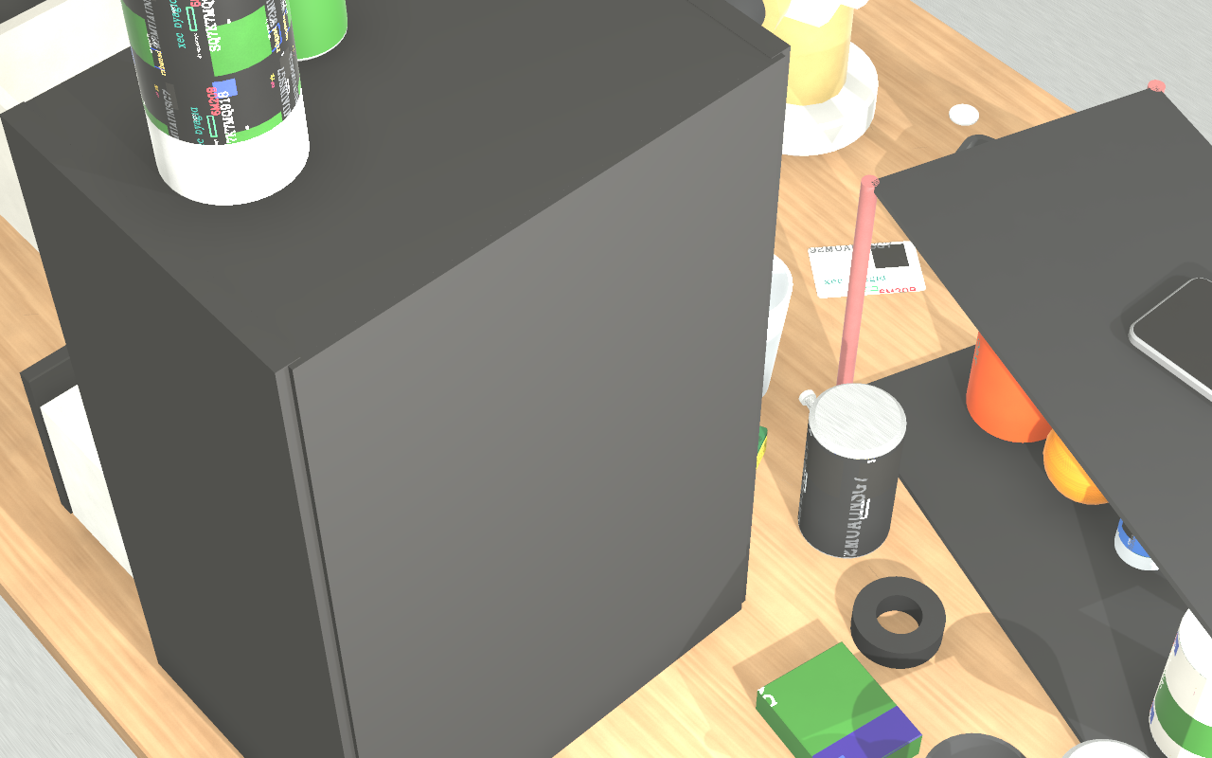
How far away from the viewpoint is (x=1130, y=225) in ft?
4.726

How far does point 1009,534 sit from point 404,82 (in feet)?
2.098

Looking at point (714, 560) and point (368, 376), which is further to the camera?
point (714, 560)

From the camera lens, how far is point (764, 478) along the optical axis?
159.0 cm

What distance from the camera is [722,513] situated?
4.599ft

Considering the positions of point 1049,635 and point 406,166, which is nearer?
point 406,166

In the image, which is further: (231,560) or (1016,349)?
(1016,349)

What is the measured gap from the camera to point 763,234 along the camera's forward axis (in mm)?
1224

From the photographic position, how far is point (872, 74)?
182.2cm

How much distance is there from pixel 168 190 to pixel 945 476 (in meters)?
0.712

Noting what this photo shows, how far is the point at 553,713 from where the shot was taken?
140.1cm

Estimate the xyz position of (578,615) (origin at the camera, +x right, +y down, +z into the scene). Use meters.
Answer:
(-0.017, 0.146, 1.342)

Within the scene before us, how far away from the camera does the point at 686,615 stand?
4.775 feet

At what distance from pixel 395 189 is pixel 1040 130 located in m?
0.596

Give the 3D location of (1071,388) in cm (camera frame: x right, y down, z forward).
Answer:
(28.9, 0.6, 134.9)

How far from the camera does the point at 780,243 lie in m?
1.743

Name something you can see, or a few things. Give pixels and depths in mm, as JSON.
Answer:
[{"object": "box", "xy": [836, 711], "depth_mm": 1432}, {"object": "coin", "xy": [964, 115], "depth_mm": 1838}]

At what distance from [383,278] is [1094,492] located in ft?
2.249
